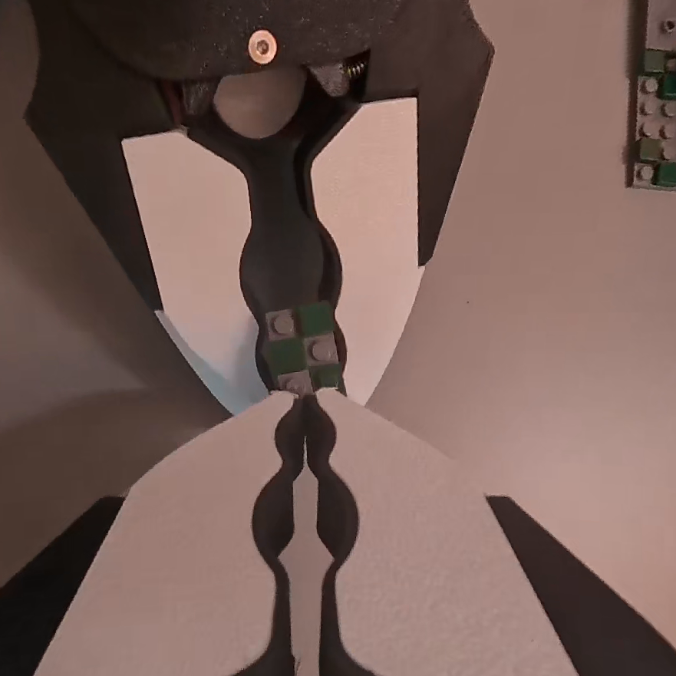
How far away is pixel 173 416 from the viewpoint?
21.4 cm

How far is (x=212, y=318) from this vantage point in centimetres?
16.3

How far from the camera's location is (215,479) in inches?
3.78

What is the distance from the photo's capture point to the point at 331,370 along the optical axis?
6.15 inches

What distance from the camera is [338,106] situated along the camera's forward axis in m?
0.160

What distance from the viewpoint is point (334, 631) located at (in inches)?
2.73

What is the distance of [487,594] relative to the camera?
0.075m

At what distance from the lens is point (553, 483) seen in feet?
0.749

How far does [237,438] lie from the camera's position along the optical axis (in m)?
0.107
